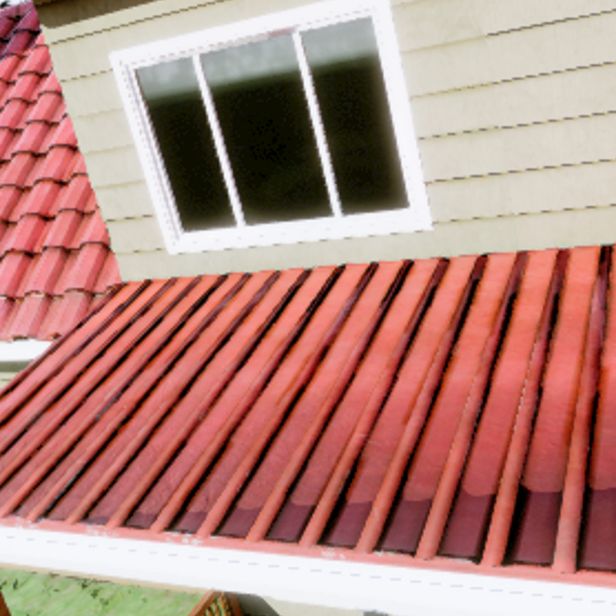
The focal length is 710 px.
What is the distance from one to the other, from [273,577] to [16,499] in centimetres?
144

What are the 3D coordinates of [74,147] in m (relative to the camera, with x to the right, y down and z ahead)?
(-2.42, -1.74, 7.86)

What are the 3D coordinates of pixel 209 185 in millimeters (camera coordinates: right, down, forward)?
(-636, -848, 4872)

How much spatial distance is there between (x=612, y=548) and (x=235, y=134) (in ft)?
11.0

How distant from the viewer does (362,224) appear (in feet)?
14.4

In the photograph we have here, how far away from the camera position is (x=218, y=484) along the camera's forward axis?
3238 mm

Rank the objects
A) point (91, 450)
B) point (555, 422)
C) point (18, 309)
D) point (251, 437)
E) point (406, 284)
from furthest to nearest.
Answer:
point (18, 309) > point (406, 284) > point (91, 450) > point (251, 437) > point (555, 422)

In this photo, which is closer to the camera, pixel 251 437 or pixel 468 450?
pixel 468 450

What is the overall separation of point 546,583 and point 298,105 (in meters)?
3.07

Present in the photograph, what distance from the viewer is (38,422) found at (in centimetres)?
421

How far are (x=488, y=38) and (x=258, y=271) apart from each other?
218 centimetres

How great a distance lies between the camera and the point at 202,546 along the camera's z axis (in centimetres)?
299

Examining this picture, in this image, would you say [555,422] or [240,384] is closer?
[555,422]

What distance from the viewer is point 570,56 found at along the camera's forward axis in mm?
3406

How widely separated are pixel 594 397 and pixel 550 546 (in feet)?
2.34

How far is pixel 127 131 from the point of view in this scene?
494 centimetres

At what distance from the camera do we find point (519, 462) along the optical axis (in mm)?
2666

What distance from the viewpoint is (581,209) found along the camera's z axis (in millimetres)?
3704

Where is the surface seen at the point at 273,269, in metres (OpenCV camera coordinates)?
(-0.20, -0.28, 4.83)

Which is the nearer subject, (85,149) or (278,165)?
(278,165)

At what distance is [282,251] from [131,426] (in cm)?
150

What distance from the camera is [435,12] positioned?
3652 mm

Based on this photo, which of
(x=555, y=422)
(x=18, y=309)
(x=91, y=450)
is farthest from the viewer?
(x=18, y=309)
